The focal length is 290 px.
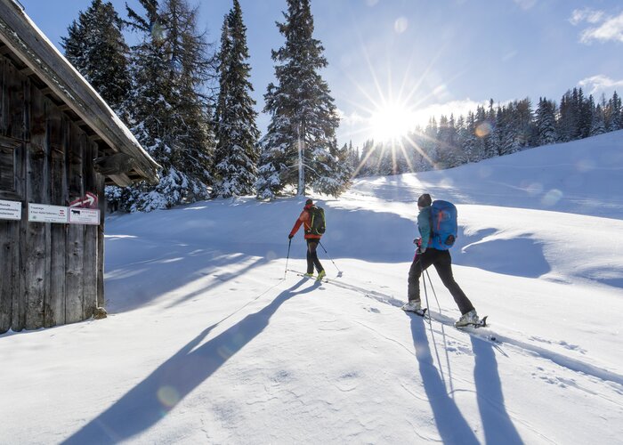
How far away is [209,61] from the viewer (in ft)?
69.0

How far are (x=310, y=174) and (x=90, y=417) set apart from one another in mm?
17478

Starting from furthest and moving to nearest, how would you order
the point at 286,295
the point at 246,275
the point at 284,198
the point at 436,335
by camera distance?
the point at 284,198 → the point at 246,275 → the point at 286,295 → the point at 436,335

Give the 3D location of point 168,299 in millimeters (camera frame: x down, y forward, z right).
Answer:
(1467, 5504, -2722)

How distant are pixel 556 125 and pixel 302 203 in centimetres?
8500

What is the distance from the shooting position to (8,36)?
11.8 ft

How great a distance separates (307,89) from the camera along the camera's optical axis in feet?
60.1

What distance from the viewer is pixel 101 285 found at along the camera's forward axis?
16.8ft

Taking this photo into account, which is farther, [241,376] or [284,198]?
[284,198]

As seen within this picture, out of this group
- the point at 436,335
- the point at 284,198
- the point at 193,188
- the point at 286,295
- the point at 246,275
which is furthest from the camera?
the point at 193,188

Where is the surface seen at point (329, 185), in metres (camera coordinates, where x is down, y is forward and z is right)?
(-2.34, 18.33, 1.16)

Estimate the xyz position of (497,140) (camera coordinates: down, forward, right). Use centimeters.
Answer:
(-2022, 7094, 4557)

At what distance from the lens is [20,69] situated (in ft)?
14.0

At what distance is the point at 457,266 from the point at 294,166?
40.7ft

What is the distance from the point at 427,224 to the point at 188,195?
20638 mm

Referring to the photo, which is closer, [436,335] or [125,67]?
[436,335]

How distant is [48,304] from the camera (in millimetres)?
4340

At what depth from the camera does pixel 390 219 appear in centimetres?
1268

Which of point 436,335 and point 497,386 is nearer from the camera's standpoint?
point 497,386

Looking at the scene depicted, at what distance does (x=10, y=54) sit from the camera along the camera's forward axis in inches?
163

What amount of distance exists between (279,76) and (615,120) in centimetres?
9211

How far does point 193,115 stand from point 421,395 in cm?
2335

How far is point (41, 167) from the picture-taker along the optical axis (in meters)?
4.41
